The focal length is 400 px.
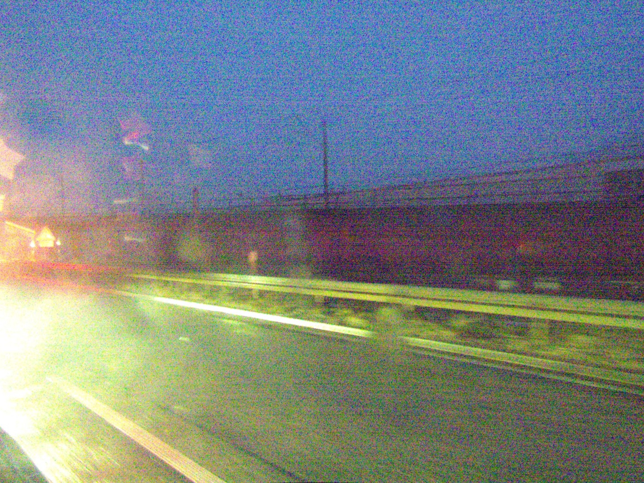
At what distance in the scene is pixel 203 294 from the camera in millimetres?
10528

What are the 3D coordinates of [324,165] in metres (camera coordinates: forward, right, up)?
(30.83, 0.17, 5.70)

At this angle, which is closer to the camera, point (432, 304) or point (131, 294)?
point (432, 304)

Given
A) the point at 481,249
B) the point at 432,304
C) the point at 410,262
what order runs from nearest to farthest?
1. the point at 432,304
2. the point at 481,249
3. the point at 410,262

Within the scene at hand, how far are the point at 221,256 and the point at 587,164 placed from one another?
4427cm

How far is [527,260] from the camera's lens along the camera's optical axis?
18616mm

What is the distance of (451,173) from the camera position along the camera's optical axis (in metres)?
25.1

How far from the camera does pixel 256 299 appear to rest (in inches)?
360

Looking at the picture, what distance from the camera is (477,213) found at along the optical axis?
16.4 metres

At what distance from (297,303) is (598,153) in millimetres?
18750

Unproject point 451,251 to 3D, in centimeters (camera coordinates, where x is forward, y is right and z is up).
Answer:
(2522, 811, -60)

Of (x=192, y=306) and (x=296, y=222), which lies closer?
(x=192, y=306)

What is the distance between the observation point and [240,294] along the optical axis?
10.5m

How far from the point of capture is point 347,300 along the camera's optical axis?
24.4 ft

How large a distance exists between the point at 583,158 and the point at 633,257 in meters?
5.13

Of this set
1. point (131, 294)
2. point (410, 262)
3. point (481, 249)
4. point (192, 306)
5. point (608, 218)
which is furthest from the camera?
point (410, 262)

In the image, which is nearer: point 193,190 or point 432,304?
point 432,304

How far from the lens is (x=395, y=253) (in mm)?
28155

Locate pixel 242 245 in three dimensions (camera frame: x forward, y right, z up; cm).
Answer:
(4122, -823, -39)

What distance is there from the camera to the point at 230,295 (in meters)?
10.2

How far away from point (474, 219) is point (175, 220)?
24.6 meters

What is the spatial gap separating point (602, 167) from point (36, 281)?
27268 millimetres

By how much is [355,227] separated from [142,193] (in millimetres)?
37552
